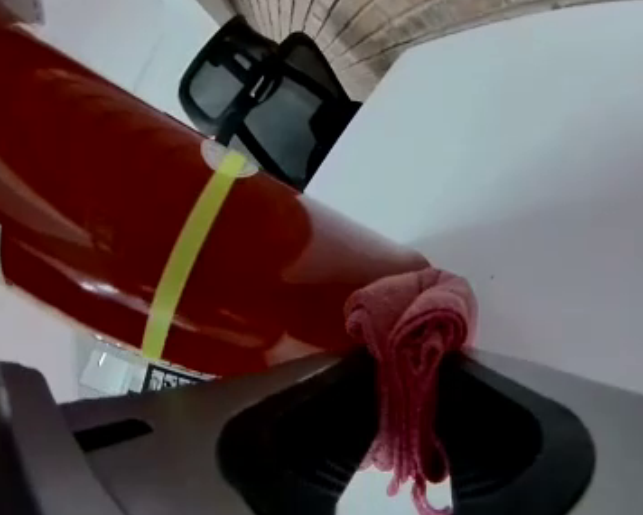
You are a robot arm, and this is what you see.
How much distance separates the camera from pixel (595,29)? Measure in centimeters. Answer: It's about 10.0 centimeters away.
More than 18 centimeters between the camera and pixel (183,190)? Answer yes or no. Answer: no
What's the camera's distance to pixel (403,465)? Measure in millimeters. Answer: Its depth is about 99 millimeters.
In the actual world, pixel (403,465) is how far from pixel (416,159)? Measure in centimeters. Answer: Straight line: 26.4 centimeters.
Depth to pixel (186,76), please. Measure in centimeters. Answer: 59.0 centimeters.
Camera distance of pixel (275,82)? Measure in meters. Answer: It's roughly 0.681 meters from the lens.
